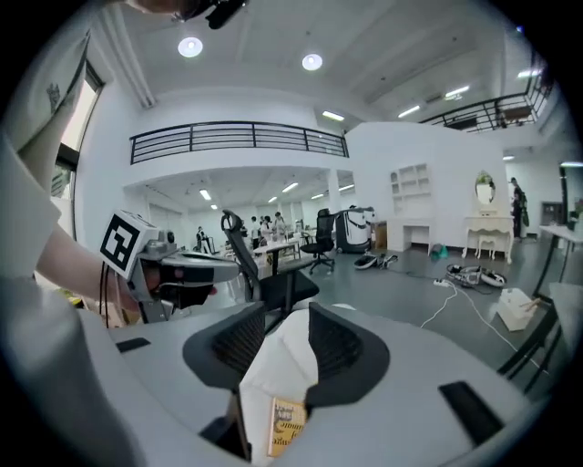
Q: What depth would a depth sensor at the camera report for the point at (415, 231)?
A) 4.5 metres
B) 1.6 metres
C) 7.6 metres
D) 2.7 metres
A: D
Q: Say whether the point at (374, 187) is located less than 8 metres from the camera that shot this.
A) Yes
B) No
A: A
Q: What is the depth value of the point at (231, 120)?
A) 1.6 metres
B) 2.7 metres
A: B
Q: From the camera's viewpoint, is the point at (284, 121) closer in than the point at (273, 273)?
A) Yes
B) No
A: B
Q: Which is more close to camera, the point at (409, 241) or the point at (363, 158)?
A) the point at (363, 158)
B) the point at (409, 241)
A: B
